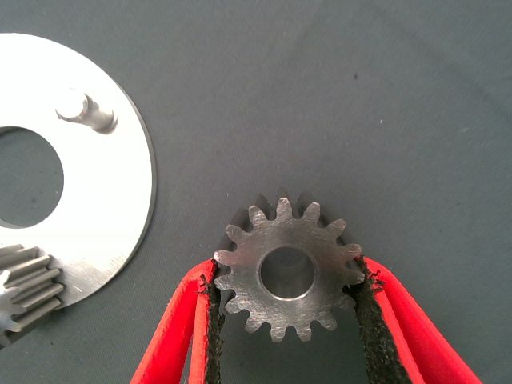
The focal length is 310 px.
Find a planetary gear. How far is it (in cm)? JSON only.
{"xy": [294, 231], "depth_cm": 8.2}
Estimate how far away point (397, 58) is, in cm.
15.3
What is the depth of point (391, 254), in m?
0.16
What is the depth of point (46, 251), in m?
0.15
